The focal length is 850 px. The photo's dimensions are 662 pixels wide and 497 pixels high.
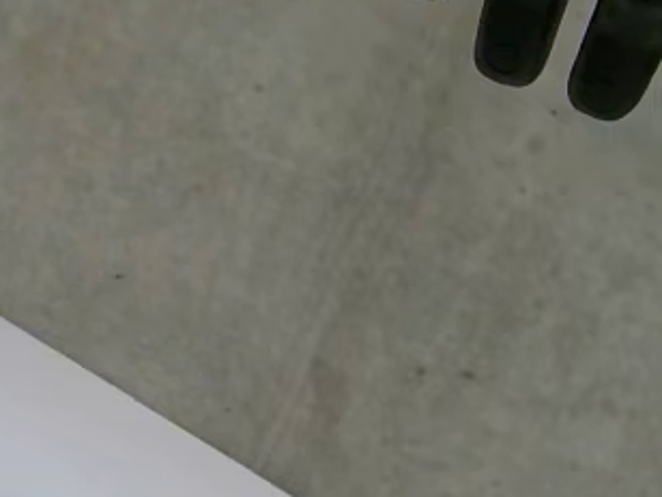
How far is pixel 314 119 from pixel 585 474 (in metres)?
0.360

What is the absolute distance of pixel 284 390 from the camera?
744 millimetres

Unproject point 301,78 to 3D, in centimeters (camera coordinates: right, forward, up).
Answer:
(-2.6, 74.3, 14.6)

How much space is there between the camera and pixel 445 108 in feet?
2.279

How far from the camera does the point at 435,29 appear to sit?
0.699 meters

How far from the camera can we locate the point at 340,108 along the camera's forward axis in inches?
28.70

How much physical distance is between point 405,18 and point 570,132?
0.164 metres

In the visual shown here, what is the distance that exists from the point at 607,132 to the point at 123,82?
443 mm

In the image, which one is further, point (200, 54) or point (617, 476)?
point (200, 54)

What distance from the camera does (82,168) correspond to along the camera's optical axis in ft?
2.727

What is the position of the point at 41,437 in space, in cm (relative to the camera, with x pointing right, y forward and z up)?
(-22.6, 64.0, -14.8)

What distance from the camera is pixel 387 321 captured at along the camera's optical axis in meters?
0.709

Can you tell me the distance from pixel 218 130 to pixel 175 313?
17.4 centimetres

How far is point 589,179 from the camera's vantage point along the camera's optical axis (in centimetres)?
65.1

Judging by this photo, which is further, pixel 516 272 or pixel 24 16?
pixel 24 16

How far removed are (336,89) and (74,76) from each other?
0.932ft

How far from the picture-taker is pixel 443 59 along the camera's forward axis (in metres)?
0.695

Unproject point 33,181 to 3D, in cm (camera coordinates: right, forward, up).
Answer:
(-30.7, 85.6, 6.9)

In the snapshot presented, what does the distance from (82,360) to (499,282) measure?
0.417 metres

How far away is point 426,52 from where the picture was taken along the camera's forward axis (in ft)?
2.300

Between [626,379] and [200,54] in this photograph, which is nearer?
[626,379]
